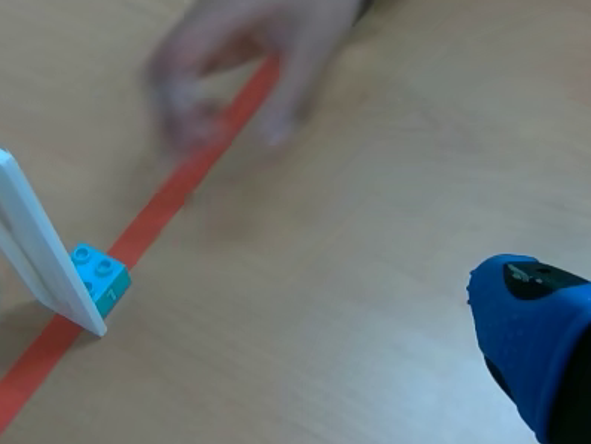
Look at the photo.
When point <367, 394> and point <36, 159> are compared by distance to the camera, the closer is point <367, 394>.
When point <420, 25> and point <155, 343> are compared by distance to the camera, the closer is point <155, 343>.
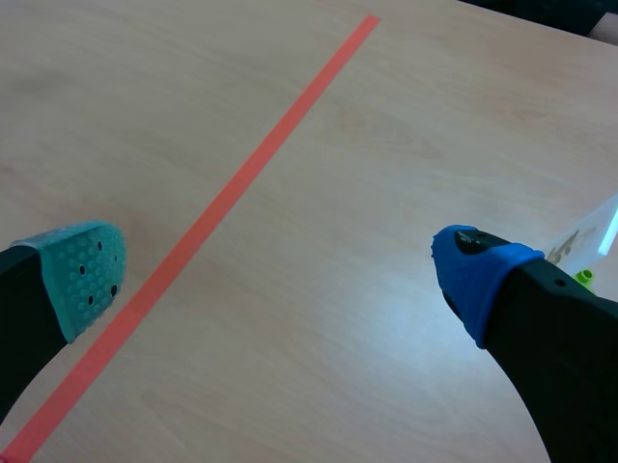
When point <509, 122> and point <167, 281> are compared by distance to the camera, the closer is point <167, 281>.
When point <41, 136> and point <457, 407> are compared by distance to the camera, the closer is point <457, 407>.
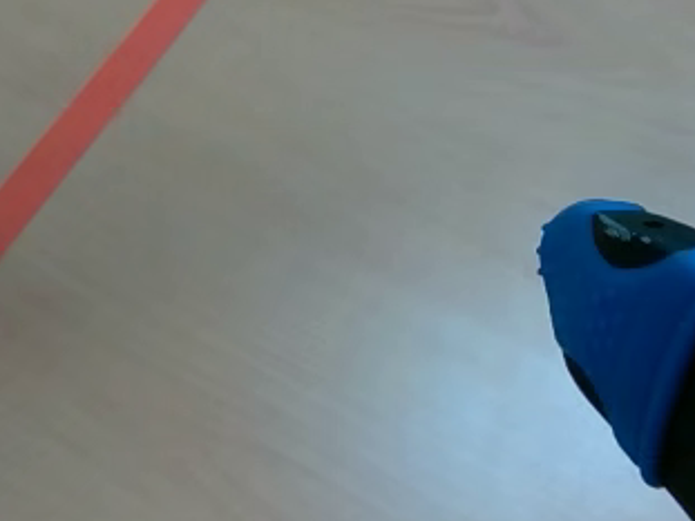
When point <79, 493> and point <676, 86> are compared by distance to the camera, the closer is point <79, 493>.
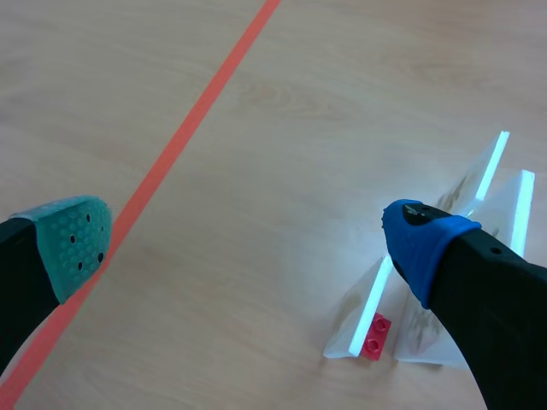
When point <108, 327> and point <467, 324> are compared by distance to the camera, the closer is point <467, 324>.
